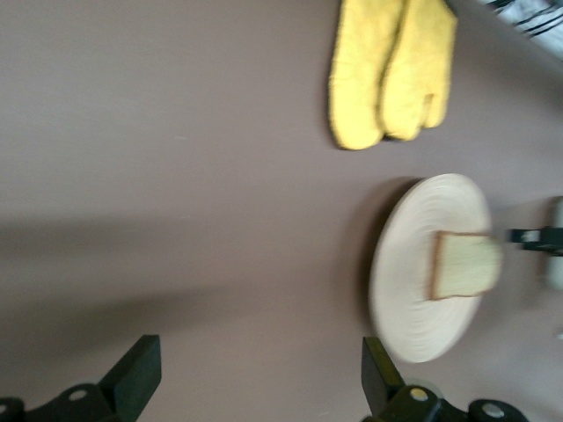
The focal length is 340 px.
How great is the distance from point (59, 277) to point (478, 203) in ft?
2.085

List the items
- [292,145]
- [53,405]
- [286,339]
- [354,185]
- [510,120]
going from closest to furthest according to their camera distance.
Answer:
[53,405] → [292,145] → [286,339] → [354,185] → [510,120]

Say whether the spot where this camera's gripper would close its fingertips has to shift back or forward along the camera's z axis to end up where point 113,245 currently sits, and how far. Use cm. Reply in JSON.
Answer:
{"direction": "forward", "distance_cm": 13.3}

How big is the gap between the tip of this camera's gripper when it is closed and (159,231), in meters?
0.193

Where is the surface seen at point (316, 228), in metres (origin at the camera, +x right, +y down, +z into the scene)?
(0.040, 0.016, 0.426)

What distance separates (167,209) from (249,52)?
0.589ft

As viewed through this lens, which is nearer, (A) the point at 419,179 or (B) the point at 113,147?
(B) the point at 113,147

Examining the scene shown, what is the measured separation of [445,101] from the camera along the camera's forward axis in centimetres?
54.3

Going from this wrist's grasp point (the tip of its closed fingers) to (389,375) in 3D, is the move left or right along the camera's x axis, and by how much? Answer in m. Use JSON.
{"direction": "right", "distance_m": 0.046}

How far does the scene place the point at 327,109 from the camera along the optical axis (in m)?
0.412

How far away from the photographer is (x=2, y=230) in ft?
0.829

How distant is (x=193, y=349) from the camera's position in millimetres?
353

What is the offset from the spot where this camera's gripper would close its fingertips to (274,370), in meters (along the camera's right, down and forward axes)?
(-0.002, 0.128, 0.251)

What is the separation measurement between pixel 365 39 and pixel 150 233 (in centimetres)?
33.2

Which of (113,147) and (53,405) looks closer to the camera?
(53,405)

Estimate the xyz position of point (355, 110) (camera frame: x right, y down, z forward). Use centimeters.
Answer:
(8.7, -12.7, 41.3)

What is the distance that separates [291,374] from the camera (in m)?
0.433

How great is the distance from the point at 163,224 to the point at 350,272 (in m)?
0.264

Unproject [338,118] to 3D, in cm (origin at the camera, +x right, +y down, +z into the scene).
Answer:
(6.4, -11.5, 40.4)

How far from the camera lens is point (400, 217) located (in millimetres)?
474

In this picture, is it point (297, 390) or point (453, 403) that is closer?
point (297, 390)

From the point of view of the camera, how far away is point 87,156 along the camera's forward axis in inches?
10.97

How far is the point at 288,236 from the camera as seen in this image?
402mm

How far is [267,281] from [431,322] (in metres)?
0.342

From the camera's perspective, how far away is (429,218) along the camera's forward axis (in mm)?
541

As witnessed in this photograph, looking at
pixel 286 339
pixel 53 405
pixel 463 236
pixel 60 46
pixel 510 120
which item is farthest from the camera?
pixel 510 120

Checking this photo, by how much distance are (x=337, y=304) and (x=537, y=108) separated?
0.656 metres
